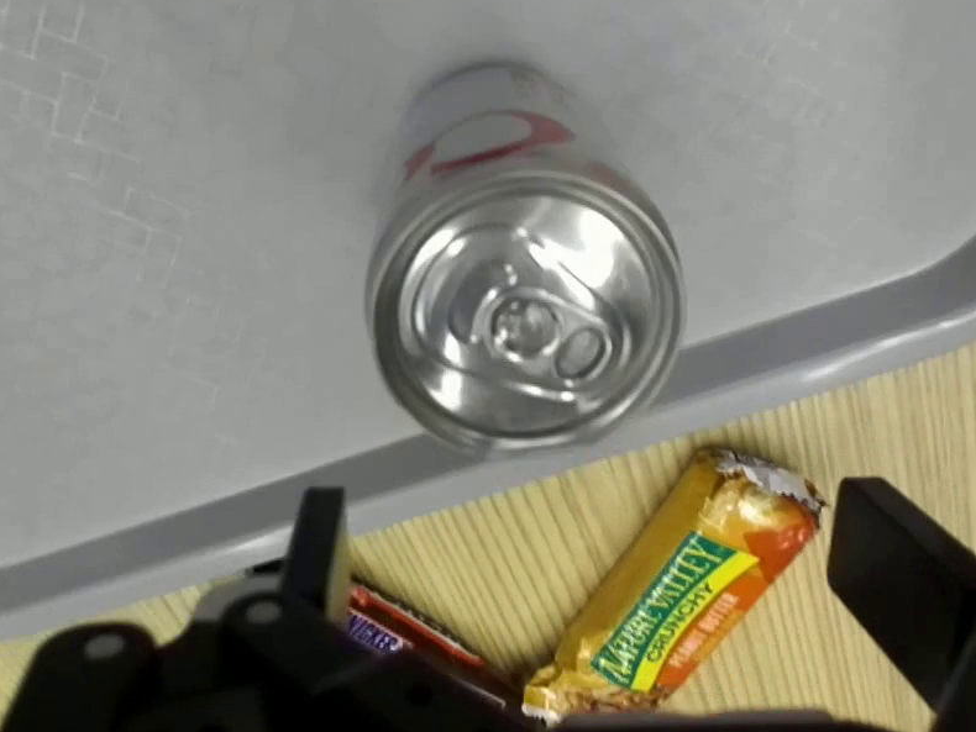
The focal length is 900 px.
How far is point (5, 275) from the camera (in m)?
0.261
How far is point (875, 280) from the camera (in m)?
0.262
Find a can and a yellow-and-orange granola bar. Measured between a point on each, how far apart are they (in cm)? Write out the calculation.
Can: pixel (523, 317), depth ≈ 15.4 cm
Yellow-and-orange granola bar: pixel (678, 588), depth ≈ 29.0 cm
Gap across the image ≈ 9.7 cm
Depth gap = 29.0 − 15.4 = 13.6 cm
Total distance = √(gap across the image² + depth gap²) = √(9.7² + 13.6²) = 16.7 cm
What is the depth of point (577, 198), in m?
0.146
